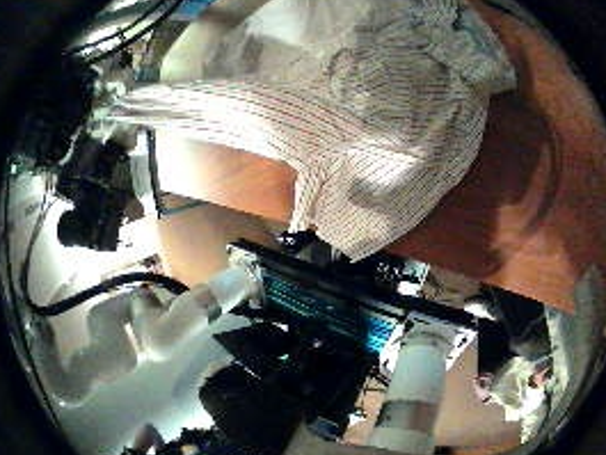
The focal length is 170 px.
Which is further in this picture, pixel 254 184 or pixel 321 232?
pixel 254 184

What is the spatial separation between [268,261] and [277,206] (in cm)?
18.5

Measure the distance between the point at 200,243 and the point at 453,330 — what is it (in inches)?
114.09

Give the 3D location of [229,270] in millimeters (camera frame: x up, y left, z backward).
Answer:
(-111, 192, -423)

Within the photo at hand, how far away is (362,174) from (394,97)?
0.254 feet

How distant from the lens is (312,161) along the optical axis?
15.6 cm

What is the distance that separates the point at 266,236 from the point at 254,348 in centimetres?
110.2

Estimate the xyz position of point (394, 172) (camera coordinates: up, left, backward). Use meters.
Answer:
(0.049, -0.079, -0.136)

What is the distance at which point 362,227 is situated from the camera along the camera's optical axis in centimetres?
18.3

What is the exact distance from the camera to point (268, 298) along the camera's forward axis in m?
0.458

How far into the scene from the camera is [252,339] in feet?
1.356

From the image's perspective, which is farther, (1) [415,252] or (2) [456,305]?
(2) [456,305]

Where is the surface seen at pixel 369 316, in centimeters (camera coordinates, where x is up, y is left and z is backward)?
(-16.8, -12.5, -28.7)

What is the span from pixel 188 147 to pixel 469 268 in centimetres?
58.1

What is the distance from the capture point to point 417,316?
0.737 ft

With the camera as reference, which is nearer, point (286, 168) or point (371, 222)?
point (371, 222)

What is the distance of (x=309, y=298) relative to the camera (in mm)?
363

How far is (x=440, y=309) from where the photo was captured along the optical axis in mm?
224

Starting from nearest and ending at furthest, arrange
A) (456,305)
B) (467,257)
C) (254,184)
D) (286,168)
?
1. (467,257)
2. (286,168)
3. (254,184)
4. (456,305)

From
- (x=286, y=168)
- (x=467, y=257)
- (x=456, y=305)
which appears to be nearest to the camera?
(x=467, y=257)

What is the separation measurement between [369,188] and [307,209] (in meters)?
0.065

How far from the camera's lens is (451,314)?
208 mm

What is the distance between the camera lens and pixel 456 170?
4.44 inches
